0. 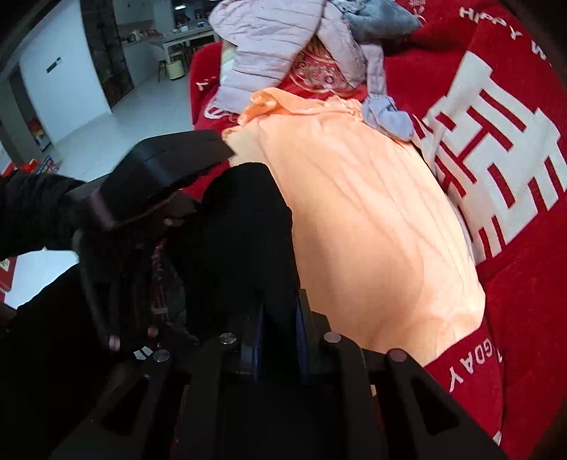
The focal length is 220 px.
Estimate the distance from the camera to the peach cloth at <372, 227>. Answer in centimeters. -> 27.4
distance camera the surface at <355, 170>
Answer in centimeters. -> 32.1
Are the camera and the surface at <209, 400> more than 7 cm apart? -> no
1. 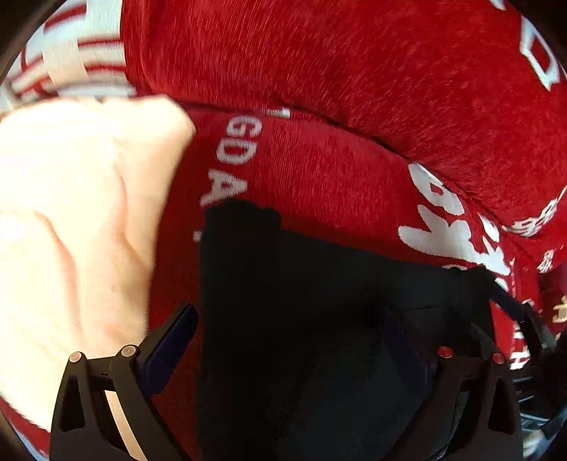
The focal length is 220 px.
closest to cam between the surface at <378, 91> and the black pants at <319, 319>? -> black pants at <319, 319>
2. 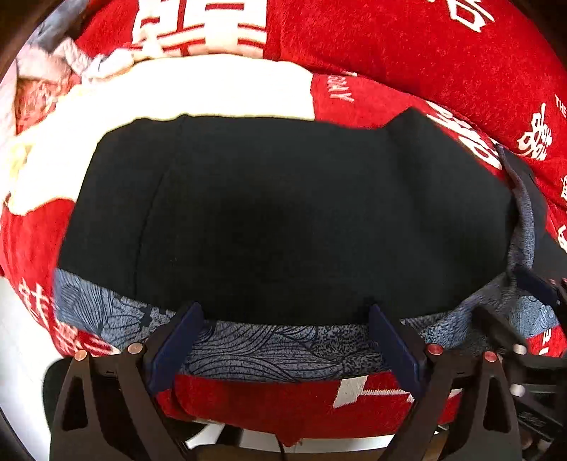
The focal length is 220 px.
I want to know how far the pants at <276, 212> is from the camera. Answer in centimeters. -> 12.7
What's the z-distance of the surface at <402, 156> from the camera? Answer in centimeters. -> 15.7
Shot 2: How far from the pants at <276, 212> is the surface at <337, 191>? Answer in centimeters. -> 4.3
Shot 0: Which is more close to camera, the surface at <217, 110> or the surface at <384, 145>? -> surface at <384, 145>
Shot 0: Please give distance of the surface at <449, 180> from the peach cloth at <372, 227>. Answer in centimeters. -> 22.3
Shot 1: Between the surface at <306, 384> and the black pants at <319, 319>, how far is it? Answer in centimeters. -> 3.9
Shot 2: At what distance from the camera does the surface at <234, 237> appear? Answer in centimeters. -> 11.8
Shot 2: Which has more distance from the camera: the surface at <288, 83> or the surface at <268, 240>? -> surface at <288, 83>
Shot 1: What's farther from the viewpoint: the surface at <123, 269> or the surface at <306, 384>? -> surface at <123, 269>
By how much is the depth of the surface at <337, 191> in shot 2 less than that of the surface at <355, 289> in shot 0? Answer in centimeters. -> 9.6
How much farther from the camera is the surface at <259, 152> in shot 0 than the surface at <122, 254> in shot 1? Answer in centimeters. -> 20.5
